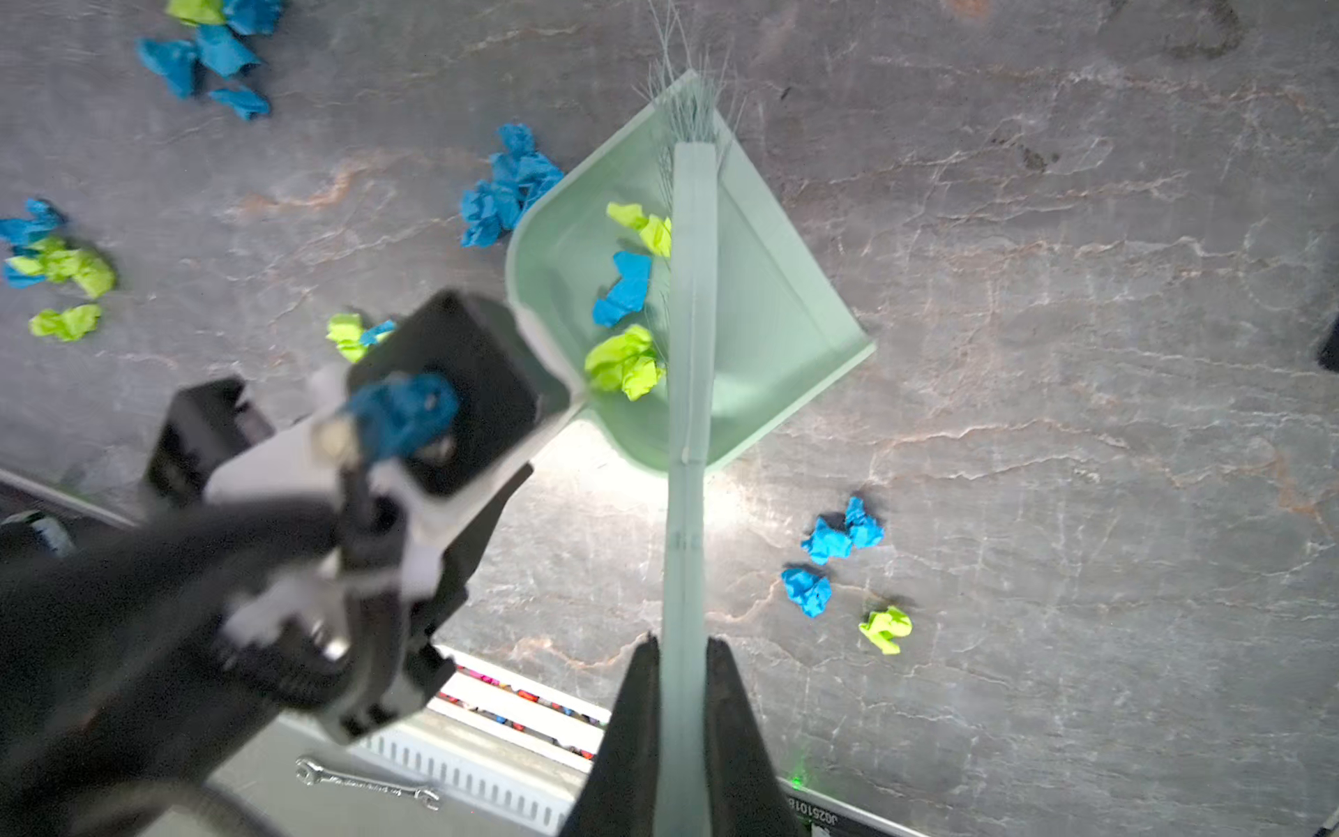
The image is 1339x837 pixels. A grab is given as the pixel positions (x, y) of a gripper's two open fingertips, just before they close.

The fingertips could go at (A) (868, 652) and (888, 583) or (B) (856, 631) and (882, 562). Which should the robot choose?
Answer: A

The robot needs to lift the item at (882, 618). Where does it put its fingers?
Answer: [[852, 601], [916, 639]]

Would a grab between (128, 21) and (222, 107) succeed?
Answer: Yes

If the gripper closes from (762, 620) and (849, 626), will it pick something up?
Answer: No

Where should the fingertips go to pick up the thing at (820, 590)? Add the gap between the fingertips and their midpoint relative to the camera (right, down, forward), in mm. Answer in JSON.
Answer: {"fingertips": [[759, 583], [848, 586]], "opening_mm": 48, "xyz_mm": [71, 96, 265]}

